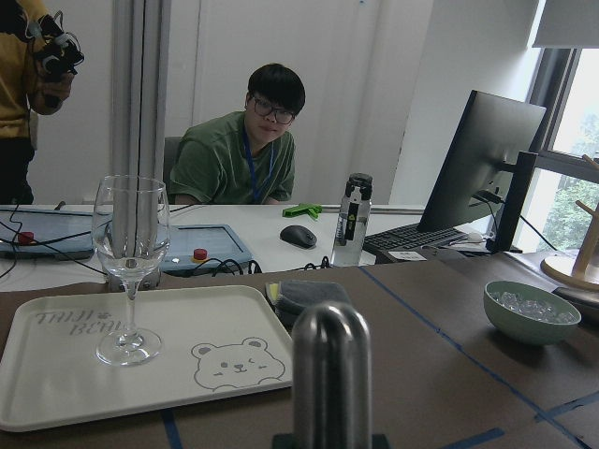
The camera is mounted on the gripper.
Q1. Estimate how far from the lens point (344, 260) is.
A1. Roughly 1.026 m.

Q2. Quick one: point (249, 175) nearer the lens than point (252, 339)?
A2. No.

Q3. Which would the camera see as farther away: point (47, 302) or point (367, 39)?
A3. The more distant is point (367, 39).

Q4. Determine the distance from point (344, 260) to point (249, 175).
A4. approx 0.559 m

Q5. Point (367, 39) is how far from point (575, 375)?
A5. About 2.172 m apart.

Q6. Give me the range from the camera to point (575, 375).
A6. The camera is 0.578 m from point (575, 375).

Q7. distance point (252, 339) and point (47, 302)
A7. The distance is about 0.264 m.

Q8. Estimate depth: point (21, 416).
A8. Depth: 0.383 m.

